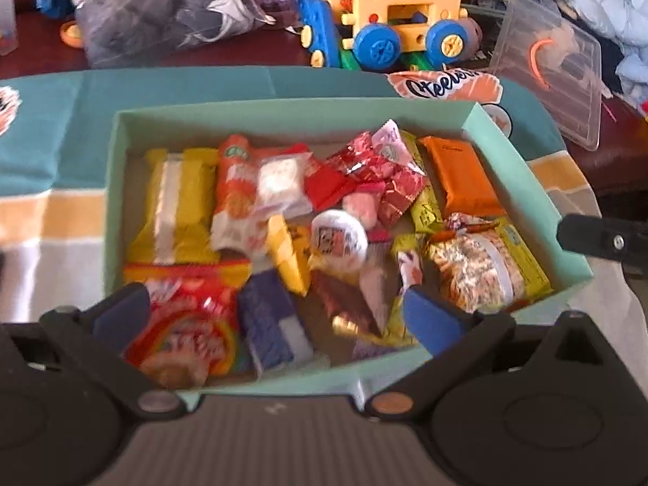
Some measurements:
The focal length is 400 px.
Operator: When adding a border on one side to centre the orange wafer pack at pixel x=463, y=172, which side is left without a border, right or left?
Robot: left
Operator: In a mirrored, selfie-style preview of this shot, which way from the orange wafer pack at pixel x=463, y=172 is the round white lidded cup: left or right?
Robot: right
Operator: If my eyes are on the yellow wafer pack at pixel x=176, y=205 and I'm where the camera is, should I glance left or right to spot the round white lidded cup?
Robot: right
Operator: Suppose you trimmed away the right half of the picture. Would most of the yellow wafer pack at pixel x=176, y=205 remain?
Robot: yes
